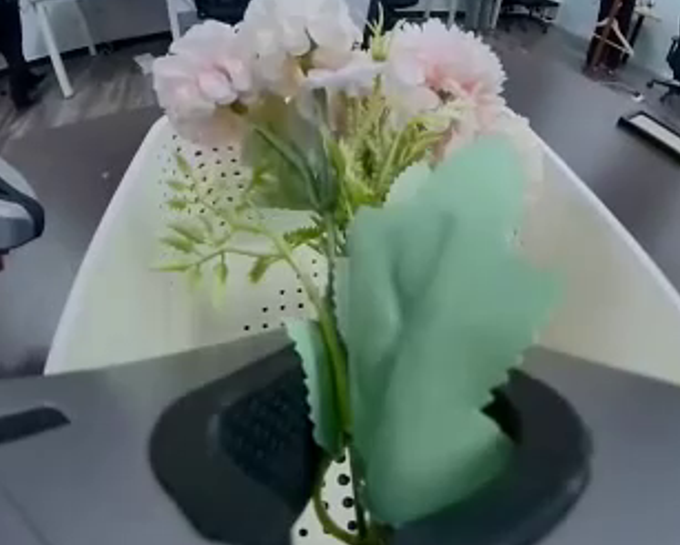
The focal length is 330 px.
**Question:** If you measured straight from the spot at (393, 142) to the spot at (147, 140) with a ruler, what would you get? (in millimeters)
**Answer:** 159 mm

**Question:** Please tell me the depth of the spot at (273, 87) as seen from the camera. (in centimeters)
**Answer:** 9.5 cm

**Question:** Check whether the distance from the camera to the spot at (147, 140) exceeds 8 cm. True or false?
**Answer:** true

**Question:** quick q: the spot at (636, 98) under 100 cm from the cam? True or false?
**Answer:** false

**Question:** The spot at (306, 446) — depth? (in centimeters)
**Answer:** 10.0 cm

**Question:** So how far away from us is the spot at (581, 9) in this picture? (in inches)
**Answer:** 111.5 in

